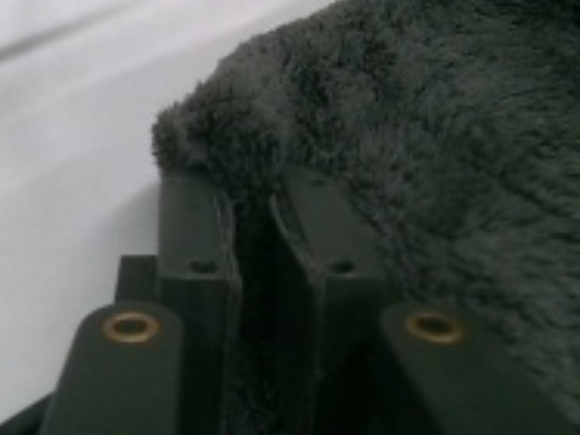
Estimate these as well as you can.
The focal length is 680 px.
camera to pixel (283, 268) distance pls 3.5 inches.
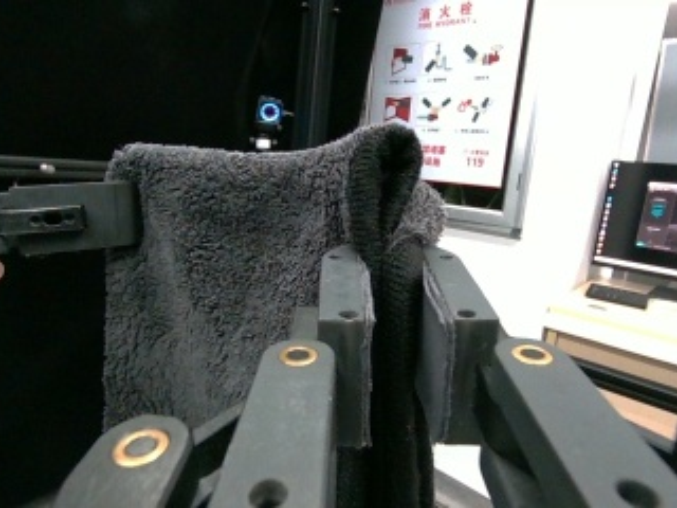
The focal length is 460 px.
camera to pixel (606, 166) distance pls 60.1 inches.
